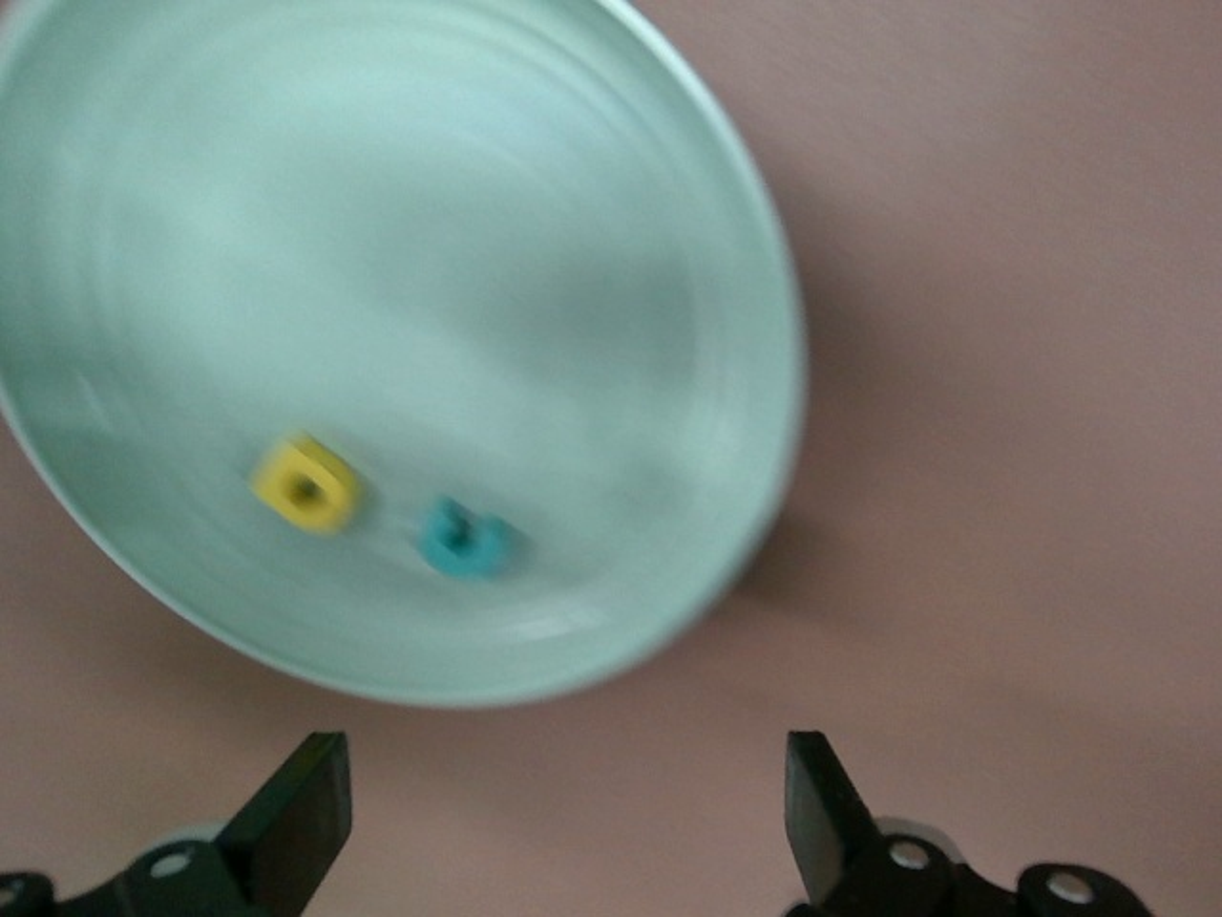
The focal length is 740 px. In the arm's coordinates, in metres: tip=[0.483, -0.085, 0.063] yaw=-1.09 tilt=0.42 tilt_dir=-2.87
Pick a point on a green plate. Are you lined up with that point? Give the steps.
Green plate: at (382, 230)
Going straight down, the gripper lands at: (596, 595)
Error right in the image ≈ -0.051 m
Error up in the image ≈ 0.099 m
Image right, in the arm's axes = (cos(yaw), sin(yaw)) = (cos(-1.09), sin(-1.09)) = (0.462, -0.887)
Image up, in the arm's axes = (-sin(yaw), cos(yaw)) = (0.887, 0.462)
Move = error right × image right + error up × image up = -0.051 × (0.462, -0.887) + 0.099 × (0.887, 0.462) = (0.064, 0.091) m
Goal = tip + move = (0.483, -0.085) + (0.064, 0.091) = (0.547, 0.006) m
Length of the move = √(0.064² + 0.091²) = 0.111 m
Lined up (within 0.02 m)? 0.111 ≥ 0.02, so no
